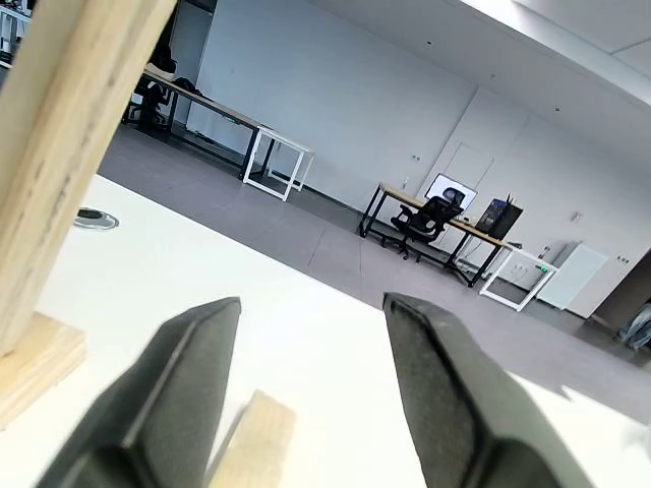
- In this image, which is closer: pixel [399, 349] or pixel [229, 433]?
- Pixel [399, 349].
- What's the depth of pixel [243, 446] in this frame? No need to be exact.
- About 17 cm.
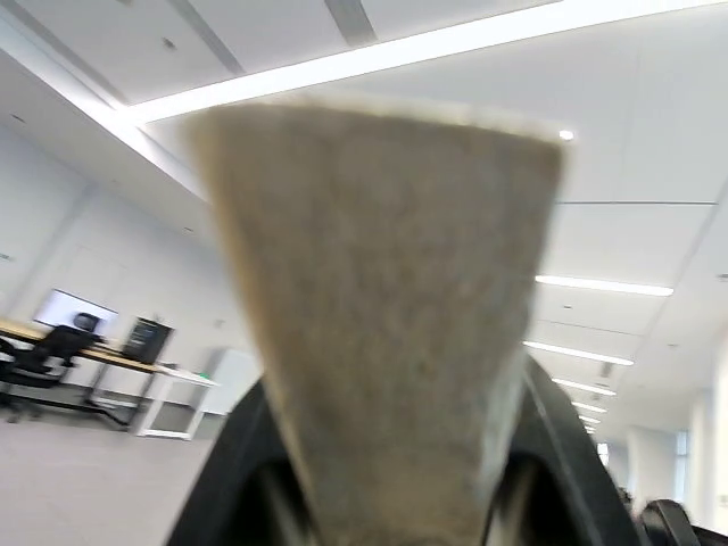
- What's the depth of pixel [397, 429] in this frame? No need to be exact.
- About 5 cm.
